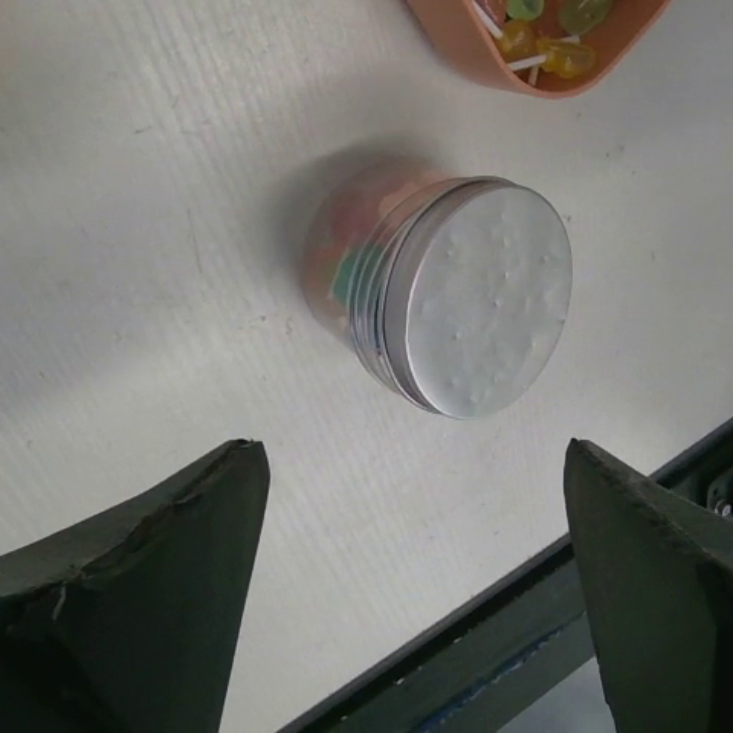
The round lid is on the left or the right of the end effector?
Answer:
For the round lid, it's right.
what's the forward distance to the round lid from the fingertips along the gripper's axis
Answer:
Something like 3.5 inches.
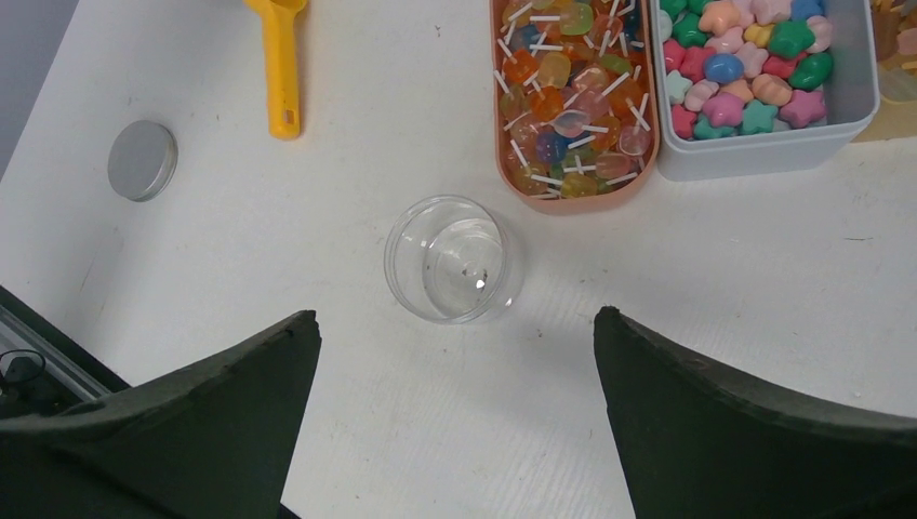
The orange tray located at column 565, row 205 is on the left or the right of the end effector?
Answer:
For the orange tray, it's right.
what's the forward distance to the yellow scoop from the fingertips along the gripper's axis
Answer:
Something like 11.6 inches.
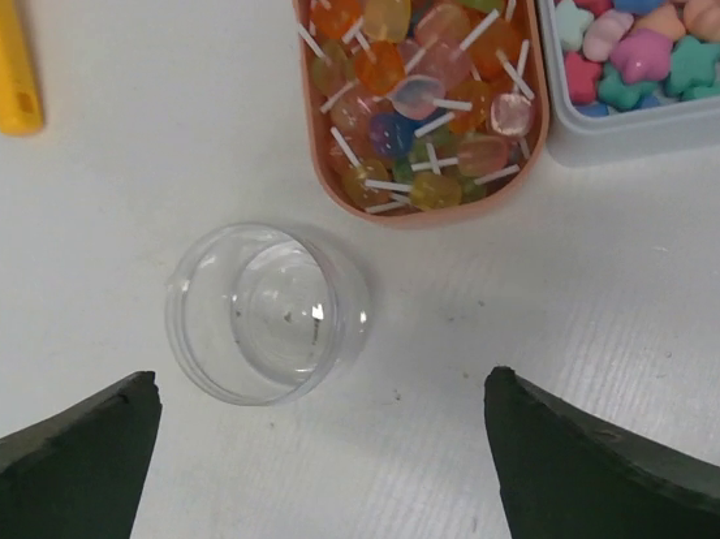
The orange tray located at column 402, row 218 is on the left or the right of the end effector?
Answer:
For the orange tray, it's right.
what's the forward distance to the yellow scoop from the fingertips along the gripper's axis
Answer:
Something like 9.8 inches.
